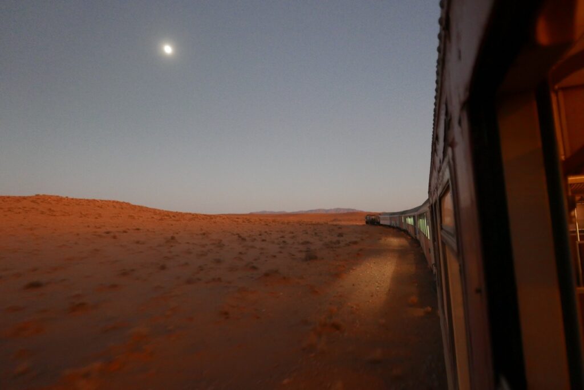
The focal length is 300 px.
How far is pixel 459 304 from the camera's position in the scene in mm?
2068

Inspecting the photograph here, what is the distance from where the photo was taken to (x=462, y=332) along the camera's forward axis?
2068mm

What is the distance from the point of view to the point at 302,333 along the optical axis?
219 inches

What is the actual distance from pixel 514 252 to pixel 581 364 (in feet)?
1.45

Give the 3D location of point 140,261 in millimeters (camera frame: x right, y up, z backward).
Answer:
(-5612, -2452, -11289)

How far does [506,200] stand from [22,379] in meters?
5.67

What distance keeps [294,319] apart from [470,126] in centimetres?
586

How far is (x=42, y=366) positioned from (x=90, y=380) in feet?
2.92

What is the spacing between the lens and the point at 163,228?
79.0 ft

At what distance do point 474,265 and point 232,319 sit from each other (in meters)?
5.88

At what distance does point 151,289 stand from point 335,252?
900cm

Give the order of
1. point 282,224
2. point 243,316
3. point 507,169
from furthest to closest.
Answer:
1. point 282,224
2. point 243,316
3. point 507,169

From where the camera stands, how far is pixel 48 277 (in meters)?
8.59

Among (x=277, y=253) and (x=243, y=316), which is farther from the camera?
(x=277, y=253)

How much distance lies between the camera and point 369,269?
10.9m

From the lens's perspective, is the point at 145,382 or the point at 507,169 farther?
the point at 145,382

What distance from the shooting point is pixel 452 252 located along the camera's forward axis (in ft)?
6.94

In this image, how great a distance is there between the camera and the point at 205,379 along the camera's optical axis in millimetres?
4125

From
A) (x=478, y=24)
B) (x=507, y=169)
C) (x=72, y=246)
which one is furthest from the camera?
(x=72, y=246)

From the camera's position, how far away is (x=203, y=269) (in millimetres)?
10578

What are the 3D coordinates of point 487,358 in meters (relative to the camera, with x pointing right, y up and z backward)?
(0.81, -0.68, -1.26)

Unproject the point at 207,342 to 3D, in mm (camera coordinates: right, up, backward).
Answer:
(-1458, -2542, -5242)
